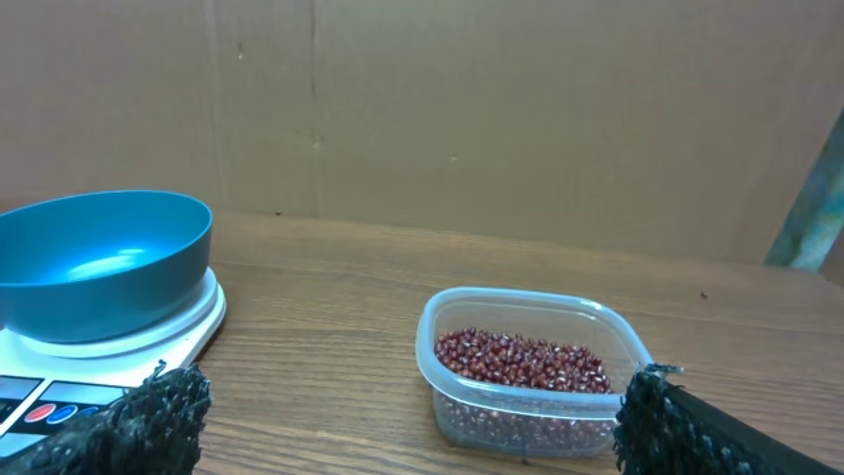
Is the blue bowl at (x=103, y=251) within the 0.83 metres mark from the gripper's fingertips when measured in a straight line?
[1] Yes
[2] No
[1] Yes
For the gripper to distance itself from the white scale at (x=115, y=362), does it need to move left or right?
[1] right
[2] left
[1] right
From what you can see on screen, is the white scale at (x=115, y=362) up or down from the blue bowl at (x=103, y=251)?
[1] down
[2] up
[1] down
